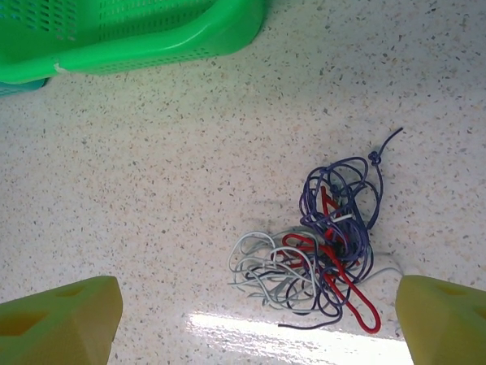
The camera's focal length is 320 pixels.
To close the sideways distance to the small knot at (374, 157), should the arm shift right or left as seen by the wrist camera? Answer: right
If the two vertical halves of the frame changed places, would the small knot at (374, 157) be found to the left of the centre line? Answer: yes
